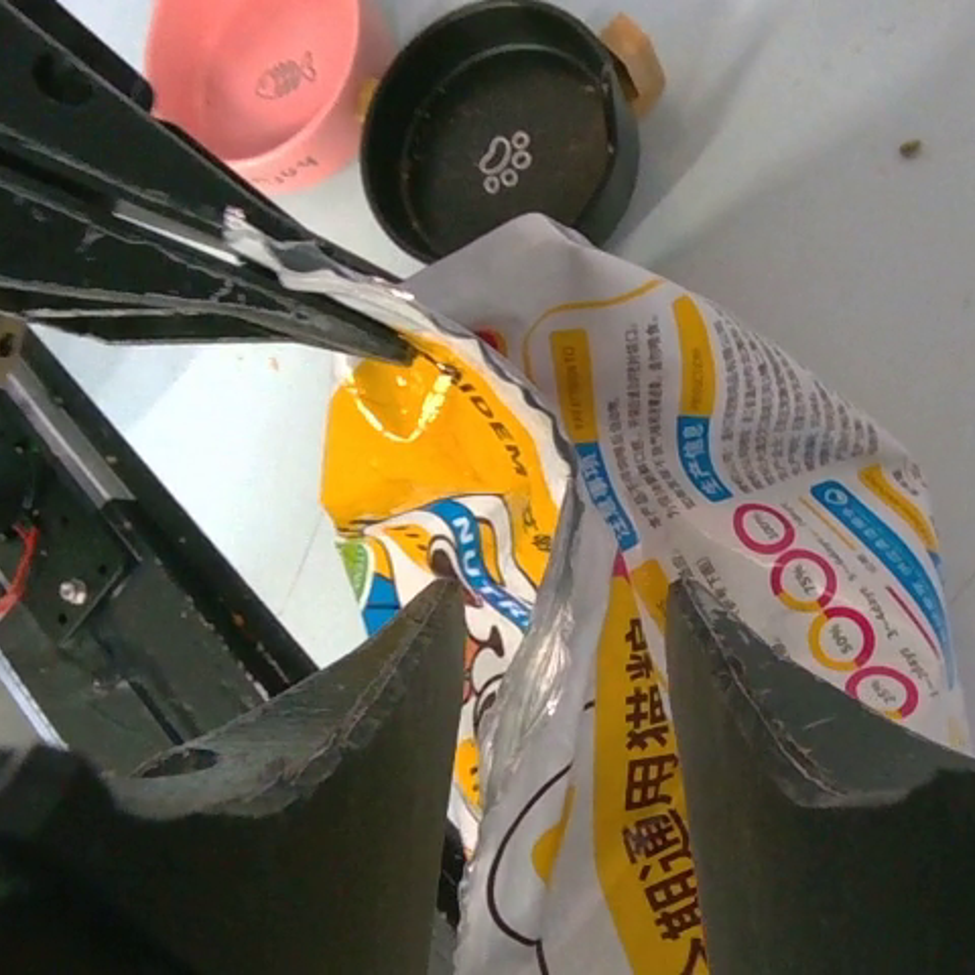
how far is the hand from the black round dish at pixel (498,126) at the finger tips
I need it in meters. Format: JSON
=> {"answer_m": 0.337}
